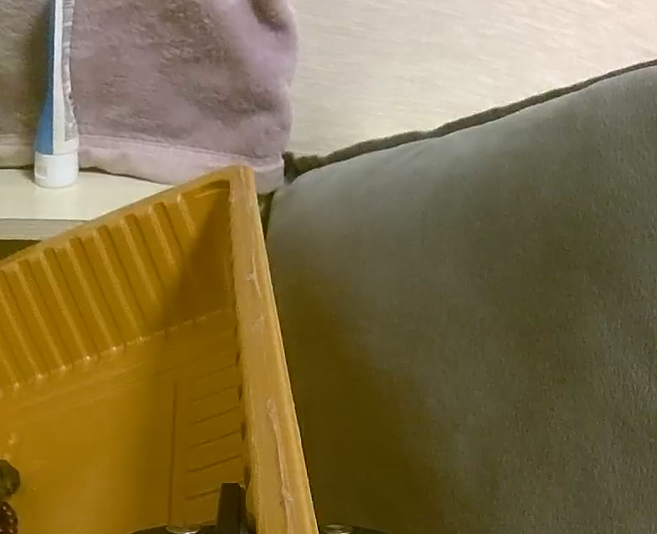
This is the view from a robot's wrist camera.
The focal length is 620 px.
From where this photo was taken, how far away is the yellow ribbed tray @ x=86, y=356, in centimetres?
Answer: 32.4 centimetres.
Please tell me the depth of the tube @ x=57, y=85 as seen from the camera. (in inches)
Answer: 13.2 inches.
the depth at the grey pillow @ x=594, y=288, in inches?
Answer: 7.3 inches.
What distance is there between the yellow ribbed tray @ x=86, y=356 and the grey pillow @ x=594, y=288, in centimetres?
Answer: 25.9 centimetres.
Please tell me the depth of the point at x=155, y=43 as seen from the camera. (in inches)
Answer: 14.6 inches.
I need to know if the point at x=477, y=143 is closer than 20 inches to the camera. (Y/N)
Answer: Y.
